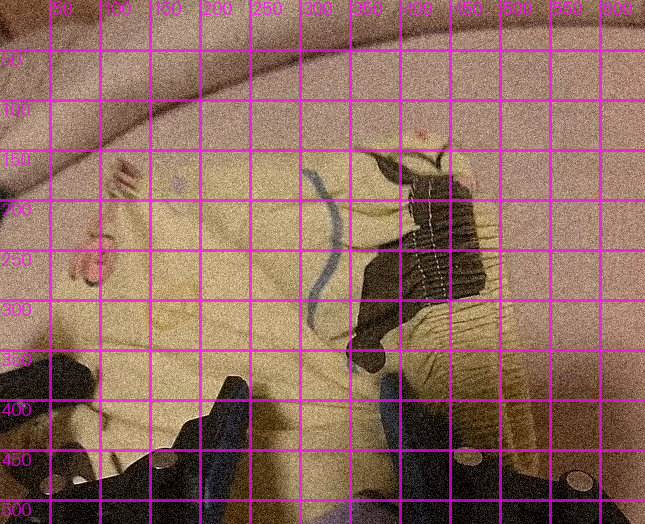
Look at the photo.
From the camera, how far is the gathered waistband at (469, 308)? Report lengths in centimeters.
Approximately 11.6 cm
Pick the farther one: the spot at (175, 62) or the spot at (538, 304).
The spot at (175, 62)
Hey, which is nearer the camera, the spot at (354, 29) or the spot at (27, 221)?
The spot at (354, 29)
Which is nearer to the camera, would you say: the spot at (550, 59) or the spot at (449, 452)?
The spot at (449, 452)
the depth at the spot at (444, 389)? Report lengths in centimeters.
Approximately 10.7 cm
